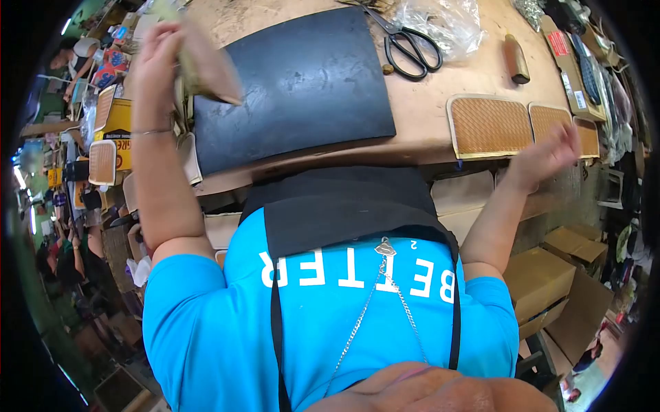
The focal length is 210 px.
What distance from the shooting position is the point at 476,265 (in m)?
0.322

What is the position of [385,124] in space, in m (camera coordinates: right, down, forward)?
(0.083, -0.133, 0.332)

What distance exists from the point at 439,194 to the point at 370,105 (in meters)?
0.351

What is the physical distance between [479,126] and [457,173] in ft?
0.825

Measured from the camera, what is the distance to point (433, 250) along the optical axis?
0.732 ft

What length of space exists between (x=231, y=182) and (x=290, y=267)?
334 millimetres

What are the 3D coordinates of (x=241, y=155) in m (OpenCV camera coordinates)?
(-0.187, -0.096, 0.384)

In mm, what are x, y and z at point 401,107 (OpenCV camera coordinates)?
(118, -172, 338)

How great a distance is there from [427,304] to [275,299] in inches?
6.03

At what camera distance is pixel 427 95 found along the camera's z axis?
1.074 ft

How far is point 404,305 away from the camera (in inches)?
7.50

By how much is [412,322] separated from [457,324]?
0.049 metres

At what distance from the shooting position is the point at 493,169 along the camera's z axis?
51.5cm

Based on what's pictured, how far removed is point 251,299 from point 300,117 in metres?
0.300

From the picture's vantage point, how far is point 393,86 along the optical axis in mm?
336

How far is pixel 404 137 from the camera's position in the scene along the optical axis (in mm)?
345

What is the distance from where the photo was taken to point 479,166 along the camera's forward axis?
530 millimetres

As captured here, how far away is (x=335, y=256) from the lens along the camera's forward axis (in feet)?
0.674
